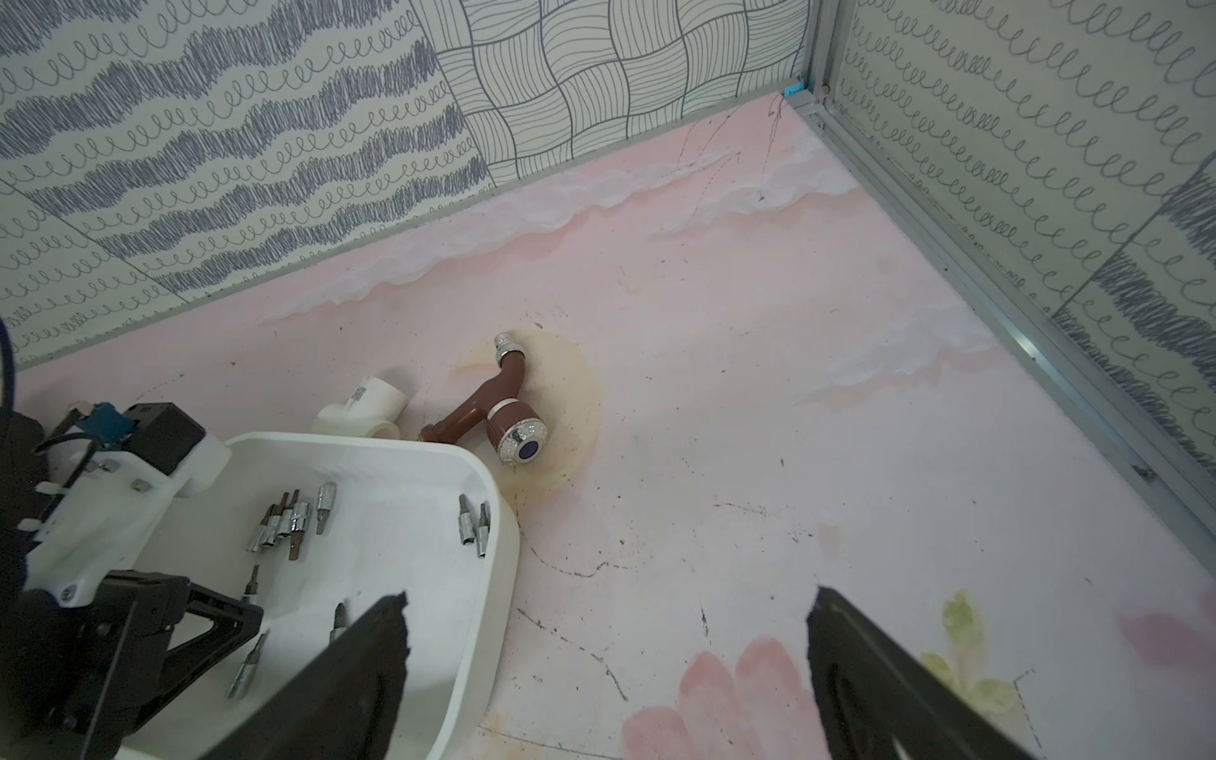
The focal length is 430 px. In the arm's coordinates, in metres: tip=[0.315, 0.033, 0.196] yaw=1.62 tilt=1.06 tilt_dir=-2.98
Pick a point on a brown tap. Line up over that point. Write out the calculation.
Brown tap: pixel (492, 408)
Spot straight below the gripper: (669, 652)
Gap right in the image ≈ -0.113 m
Gap up in the image ≈ 0.139 m
Image right, in the arm's axes = (cos(yaw), sin(yaw)) = (cos(1.62), sin(1.62)) = (-0.049, 0.999)
Image up, in the arm's axes = (-sin(yaw), cos(yaw)) = (-0.999, -0.049)
Move = gap right × image right + gap up × image up = -0.113 × (-0.049, 0.999) + 0.139 × (-0.999, -0.049) = (-0.133, -0.120) m
Goal = tip + move = (0.315, 0.033) + (-0.133, -0.120) = (0.182, -0.087) m
Length of the move = √((-0.133)² + (-0.120)²) = 0.179 m
Lined up already (within 0.02 m)? 0.179 ≥ 0.02, so no
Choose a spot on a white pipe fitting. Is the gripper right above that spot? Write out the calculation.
White pipe fitting: pixel (363, 405)
Spot straight below the gripper: (669, 652)
Gap right in the image ≈ -0.220 m
Gap up in the image ≈ 0.150 m
Image right, in the arm's axes = (cos(yaw), sin(yaw)) = (cos(1.62), sin(1.62)) = (-0.049, 0.999)
Image up, in the arm's axes = (-sin(yaw), cos(yaw)) = (-0.999, -0.049)
Move = gap right × image right + gap up × image up = -0.220 × (-0.049, 0.999) + 0.150 × (-0.999, -0.049) = (-0.139, -0.227) m
Goal = tip + move = (0.315, 0.033) + (-0.139, -0.227) = (0.176, -0.194) m
Length of the move = √((-0.139)² + (-0.227)²) = 0.266 m
Lined up (within 0.02 m)? 0.266 ≥ 0.02, so no
